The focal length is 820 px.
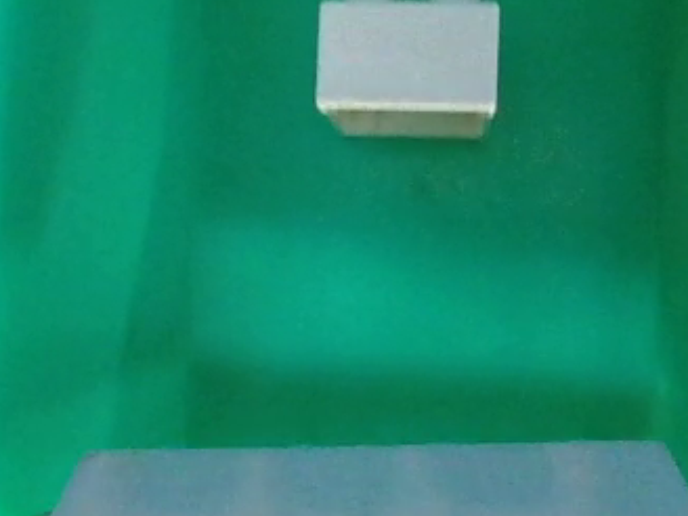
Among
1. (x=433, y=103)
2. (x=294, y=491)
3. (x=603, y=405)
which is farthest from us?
(x=603, y=405)

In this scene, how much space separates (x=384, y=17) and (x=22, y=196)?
0.069 m

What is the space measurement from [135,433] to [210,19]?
8.9cm

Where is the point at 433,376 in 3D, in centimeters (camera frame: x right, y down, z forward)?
(1.9, 2.5, 17.3)

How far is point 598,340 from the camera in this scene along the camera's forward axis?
16.8 centimetres

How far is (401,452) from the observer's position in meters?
0.090

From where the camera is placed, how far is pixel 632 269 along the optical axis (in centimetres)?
16.7

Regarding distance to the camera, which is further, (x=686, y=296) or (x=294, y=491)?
(x=686, y=296)

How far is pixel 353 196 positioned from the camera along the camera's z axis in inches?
6.91

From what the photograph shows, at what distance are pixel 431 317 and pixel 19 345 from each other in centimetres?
8.6

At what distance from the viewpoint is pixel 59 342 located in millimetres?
124

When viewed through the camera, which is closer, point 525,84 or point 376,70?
point 376,70

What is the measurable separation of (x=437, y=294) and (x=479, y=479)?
0.089 meters

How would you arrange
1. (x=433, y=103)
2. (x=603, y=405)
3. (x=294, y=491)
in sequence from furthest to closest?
1. (x=603, y=405)
2. (x=433, y=103)
3. (x=294, y=491)

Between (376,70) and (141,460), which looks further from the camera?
(376,70)

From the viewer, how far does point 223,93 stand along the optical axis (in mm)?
179

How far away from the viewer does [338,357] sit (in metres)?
0.175

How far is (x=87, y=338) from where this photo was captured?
0.133m

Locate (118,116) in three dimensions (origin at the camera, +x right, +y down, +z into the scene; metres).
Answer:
(-0.039, -0.024, 0.142)

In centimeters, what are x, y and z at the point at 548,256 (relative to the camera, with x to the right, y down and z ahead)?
(4.3, 0.0, 17.0)

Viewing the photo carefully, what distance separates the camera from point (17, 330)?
0.113m

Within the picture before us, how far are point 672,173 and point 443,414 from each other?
6.8 centimetres
